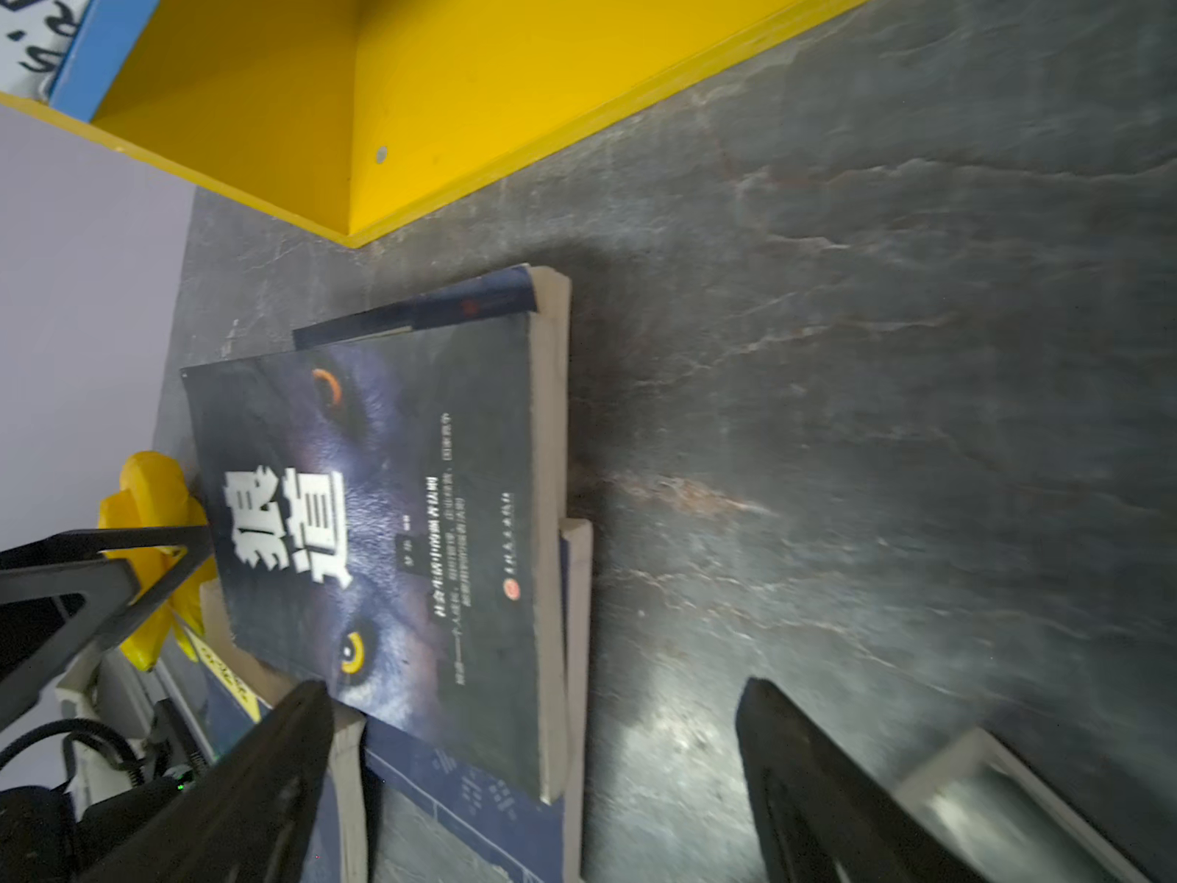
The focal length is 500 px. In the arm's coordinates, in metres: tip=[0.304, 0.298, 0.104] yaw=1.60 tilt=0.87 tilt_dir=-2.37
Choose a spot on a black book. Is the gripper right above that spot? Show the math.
Black book: pixel (380, 452)
Where the gripper would land: (699, 614)
Offset right in the picture: about -0.100 m
Offset up in the picture: about 0.054 m
Picture right, in the arm's axes = (cos(yaw), sin(yaw)) = (cos(1.60), sin(1.60)) = (-0.029, 1.000)
Picture up, in the arm's axes = (-sin(yaw), cos(yaw)) = (-1.000, -0.029)
Move = offset right * picture right + offset up * picture up = -0.100 * (-0.029, 1.000) + 0.054 * (-1.000, -0.029) = (-0.051, -0.102) m
New position = tip + move = (0.304, 0.298) + (-0.051, -0.102) = (0.253, 0.196) m
Distance to move = sqrt((-0.051)^2 + (-0.102)^2) = 0.114 m
Lined up (within 0.02 m)? 0.114 >= 0.02, so no
